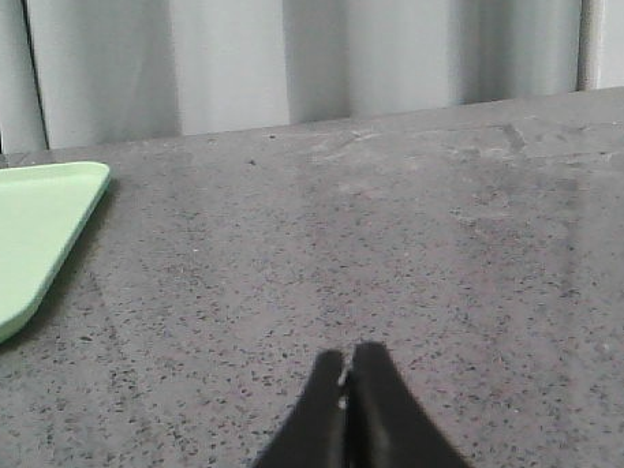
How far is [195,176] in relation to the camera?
0.535 m

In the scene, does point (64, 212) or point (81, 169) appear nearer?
point (64, 212)

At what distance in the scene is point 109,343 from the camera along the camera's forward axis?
32.0 centimetres

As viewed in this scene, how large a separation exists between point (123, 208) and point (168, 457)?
0.270 metres

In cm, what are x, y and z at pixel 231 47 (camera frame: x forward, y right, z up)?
(63.9, -7.6, 17.8)

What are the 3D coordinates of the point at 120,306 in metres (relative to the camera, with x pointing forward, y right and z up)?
(0.351, -0.097, -0.037)

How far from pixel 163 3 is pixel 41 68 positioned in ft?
0.409

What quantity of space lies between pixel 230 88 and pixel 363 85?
0.435 feet

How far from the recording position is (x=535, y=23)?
0.665 m

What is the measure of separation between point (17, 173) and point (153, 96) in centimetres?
16.3

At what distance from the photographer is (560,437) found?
23.5 centimetres

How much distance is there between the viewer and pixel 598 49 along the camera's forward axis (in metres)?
0.670

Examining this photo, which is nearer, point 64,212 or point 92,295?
point 92,295

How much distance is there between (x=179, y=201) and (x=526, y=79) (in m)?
0.401

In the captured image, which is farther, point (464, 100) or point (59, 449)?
point (464, 100)

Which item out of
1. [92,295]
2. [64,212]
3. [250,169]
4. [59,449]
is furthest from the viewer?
[250,169]

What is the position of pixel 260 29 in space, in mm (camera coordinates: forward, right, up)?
(633, -49, 193)

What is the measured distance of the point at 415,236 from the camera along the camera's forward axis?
0.395 meters

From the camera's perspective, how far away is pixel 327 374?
0.337ft

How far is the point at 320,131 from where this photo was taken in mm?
630

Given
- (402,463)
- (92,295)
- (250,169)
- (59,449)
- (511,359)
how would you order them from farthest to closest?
(250,169) → (92,295) → (511,359) → (59,449) → (402,463)

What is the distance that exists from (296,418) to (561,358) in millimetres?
216

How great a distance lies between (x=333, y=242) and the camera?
400mm
